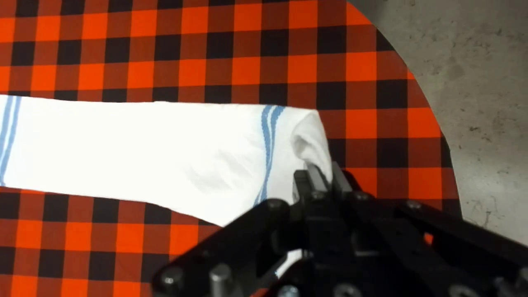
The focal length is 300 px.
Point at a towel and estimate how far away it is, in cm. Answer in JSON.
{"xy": [132, 149], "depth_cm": 44.2}
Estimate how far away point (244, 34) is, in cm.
44.1
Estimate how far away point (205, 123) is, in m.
0.425
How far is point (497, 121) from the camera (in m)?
1.092
